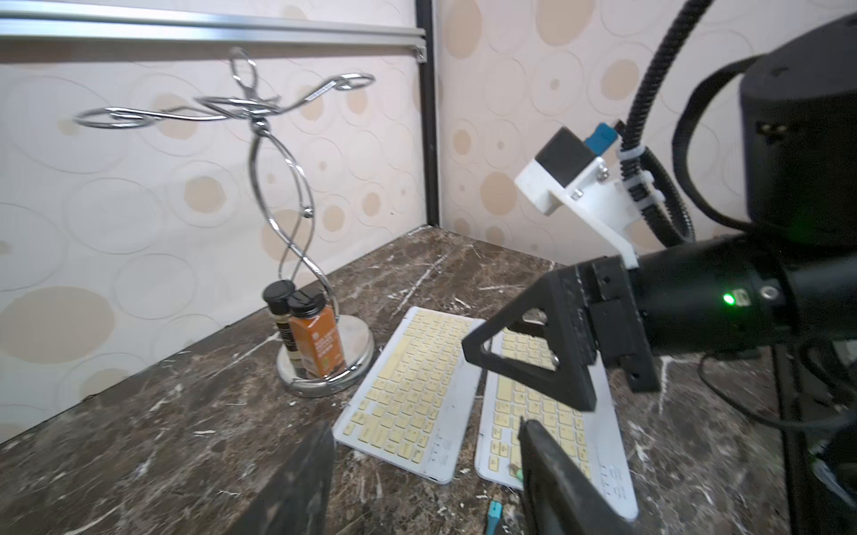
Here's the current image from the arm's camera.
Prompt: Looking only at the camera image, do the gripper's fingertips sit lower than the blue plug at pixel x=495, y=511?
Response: No

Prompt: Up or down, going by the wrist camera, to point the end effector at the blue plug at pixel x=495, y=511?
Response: Down

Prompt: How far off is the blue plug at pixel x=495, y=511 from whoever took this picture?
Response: Approximately 27.7 centimetres

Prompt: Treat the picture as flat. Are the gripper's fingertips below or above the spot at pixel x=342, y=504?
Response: Above

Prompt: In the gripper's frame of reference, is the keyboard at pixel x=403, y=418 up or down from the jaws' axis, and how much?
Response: 22.8 centimetres down

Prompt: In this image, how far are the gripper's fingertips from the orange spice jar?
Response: Approximately 29.9 centimetres

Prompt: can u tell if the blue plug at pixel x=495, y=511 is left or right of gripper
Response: Right

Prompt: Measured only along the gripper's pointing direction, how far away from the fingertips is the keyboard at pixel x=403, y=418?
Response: Approximately 18.3 centimetres

